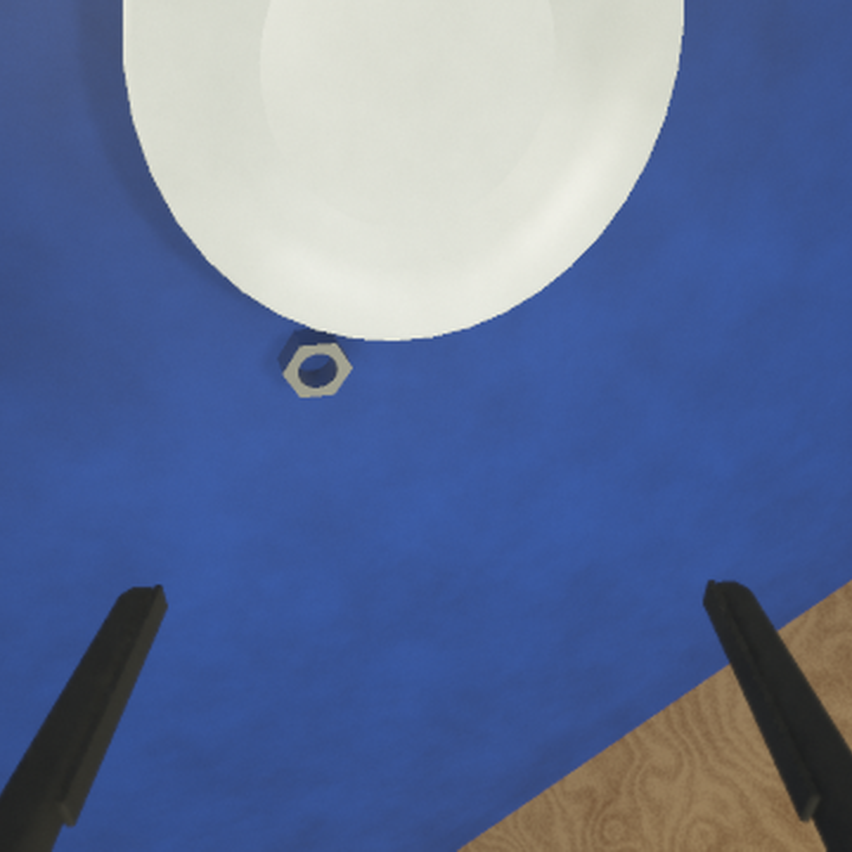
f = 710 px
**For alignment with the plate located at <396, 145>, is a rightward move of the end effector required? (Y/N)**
N

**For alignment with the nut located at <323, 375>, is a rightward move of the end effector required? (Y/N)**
N

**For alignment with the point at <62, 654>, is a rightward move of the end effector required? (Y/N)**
N

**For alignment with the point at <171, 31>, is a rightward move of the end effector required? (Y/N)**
N

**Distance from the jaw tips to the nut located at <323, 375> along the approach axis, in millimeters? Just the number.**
196

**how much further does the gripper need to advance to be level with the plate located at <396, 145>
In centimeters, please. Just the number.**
19.7

